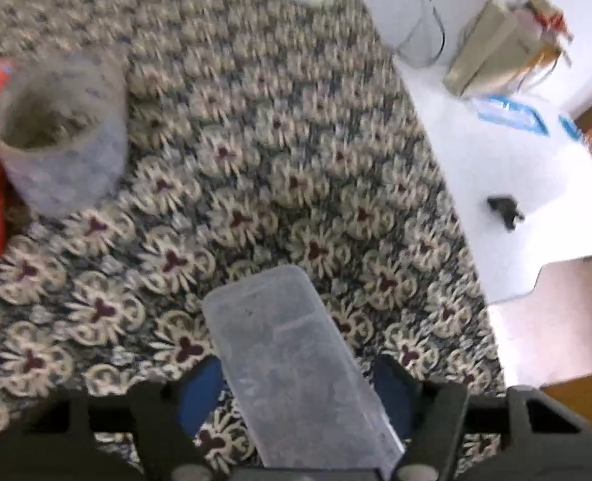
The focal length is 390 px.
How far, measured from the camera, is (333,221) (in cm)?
25.9

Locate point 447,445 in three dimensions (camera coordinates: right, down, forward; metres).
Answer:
(0.030, 0.040, 0.063)

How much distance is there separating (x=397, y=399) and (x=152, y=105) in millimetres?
249

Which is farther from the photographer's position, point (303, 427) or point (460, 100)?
point (460, 100)

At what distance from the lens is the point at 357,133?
0.306 meters

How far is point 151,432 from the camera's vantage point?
70 mm

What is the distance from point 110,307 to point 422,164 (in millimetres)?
266

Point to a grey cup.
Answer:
(59, 132)

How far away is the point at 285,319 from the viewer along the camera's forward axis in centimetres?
15.4

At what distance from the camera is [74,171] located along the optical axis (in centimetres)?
17.4

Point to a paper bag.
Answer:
(495,45)

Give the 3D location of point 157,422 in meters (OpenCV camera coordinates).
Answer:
(-0.031, 0.039, 0.074)

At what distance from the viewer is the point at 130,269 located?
7.93 inches

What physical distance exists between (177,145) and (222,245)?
3.11 inches

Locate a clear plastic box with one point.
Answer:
[294,365]

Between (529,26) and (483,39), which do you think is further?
(483,39)

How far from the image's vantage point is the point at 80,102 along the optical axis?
0.221m

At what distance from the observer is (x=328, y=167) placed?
279 mm

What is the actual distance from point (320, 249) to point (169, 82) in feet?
0.566

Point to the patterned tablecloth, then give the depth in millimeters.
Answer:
[242,143], 264 millimeters

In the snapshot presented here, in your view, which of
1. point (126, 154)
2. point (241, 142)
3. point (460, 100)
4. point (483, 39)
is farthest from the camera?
point (460, 100)
